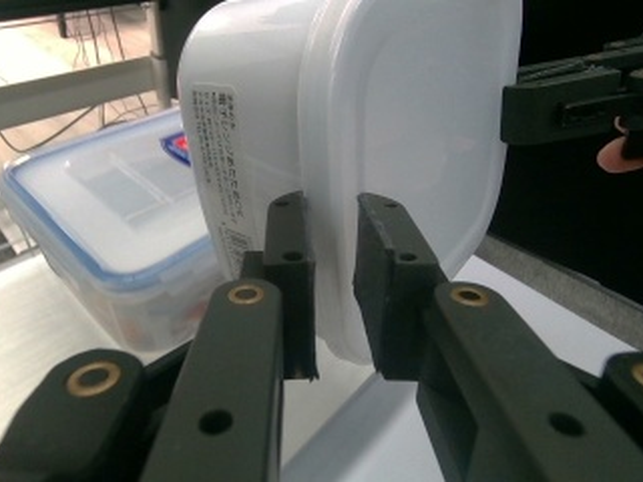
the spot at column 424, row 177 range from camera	174mm.
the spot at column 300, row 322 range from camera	84mm.
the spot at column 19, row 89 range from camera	1398mm.
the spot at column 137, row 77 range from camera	1731mm.
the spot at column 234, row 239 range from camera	171mm.
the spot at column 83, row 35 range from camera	2225mm.
